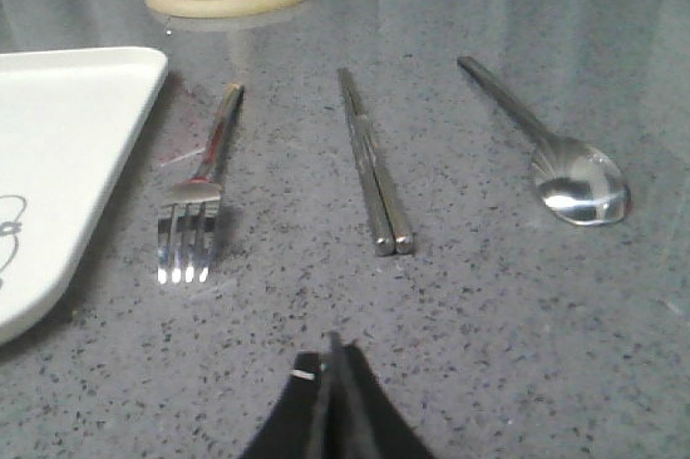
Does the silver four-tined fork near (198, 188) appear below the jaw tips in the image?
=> no
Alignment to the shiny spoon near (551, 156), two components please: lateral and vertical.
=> right: 3.9in, up: 0.1in
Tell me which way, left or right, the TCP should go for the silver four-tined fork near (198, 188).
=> left
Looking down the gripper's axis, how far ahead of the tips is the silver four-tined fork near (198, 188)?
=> 5.5in
